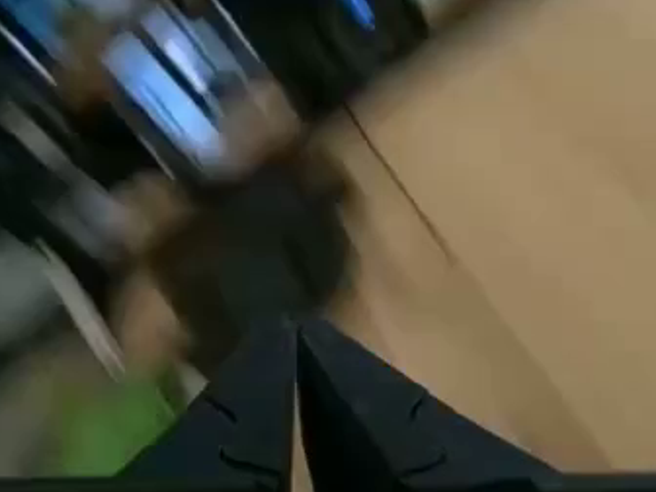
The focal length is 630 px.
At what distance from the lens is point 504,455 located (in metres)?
0.065

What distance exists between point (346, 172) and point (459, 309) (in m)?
0.210

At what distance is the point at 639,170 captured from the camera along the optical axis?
1.510 ft

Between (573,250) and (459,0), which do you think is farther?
(459,0)

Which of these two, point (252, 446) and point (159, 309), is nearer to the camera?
point (252, 446)

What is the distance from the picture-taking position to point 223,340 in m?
0.570

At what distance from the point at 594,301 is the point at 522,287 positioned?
0.154 feet

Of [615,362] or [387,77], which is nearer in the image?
[615,362]

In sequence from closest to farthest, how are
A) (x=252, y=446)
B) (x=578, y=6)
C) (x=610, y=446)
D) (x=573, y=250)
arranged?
(x=252, y=446) → (x=610, y=446) → (x=573, y=250) → (x=578, y=6)

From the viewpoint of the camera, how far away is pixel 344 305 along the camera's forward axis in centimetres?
52.3

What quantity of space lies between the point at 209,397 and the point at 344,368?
0.020 metres

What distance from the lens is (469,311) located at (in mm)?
461

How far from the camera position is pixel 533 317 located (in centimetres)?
43.3

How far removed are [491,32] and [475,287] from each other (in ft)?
0.982

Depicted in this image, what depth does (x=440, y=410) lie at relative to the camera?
0.073 m

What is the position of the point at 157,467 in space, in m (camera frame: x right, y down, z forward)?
(-0.016, 0.020, 0.057)

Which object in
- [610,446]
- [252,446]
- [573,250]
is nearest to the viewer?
[252,446]

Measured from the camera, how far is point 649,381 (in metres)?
0.375

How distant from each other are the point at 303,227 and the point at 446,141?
150mm

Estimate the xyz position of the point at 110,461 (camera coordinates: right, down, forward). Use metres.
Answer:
(-0.127, 0.126, 0.360)

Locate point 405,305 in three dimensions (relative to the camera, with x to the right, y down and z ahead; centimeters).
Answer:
(5.6, 4.5, 49.2)

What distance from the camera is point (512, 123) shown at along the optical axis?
21.68 inches

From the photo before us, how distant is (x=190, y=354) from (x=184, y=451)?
0.540m
